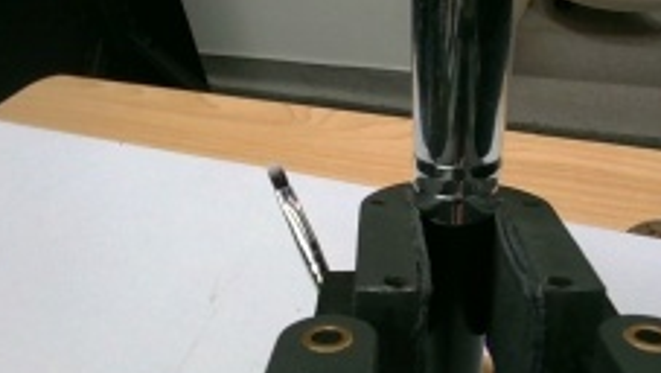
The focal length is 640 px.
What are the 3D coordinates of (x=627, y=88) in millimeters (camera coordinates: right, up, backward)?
(708, 233, -1447)

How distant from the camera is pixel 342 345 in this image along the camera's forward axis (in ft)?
0.227

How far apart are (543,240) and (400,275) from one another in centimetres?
2.2

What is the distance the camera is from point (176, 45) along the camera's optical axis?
5.183ft

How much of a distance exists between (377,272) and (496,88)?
30mm

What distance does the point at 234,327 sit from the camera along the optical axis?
0.958ft

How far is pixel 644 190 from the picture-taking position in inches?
13.04

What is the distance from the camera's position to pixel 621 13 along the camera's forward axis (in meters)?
1.734

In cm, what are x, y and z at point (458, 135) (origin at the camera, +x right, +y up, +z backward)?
(1.8, 0.7, -8.7)

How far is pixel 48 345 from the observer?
1.013 feet

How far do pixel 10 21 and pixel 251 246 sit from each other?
4.014ft

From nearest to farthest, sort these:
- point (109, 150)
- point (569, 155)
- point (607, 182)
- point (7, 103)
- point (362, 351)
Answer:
point (362, 351), point (607, 182), point (569, 155), point (109, 150), point (7, 103)

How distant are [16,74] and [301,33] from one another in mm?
646

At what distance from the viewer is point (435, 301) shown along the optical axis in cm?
9.7

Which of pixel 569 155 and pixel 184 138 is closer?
pixel 569 155

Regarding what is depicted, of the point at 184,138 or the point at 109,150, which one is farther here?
the point at 184,138

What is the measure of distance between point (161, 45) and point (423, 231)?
1.568 m

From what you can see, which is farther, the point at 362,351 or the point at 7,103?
the point at 7,103

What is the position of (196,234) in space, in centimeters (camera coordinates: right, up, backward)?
(-7.1, -2.6, -35.1)

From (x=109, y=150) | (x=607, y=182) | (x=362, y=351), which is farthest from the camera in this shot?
(x=109, y=150)

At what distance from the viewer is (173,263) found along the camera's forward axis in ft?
1.103

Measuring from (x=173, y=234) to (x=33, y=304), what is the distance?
0.075 meters

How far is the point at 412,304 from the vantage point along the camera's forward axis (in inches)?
2.94
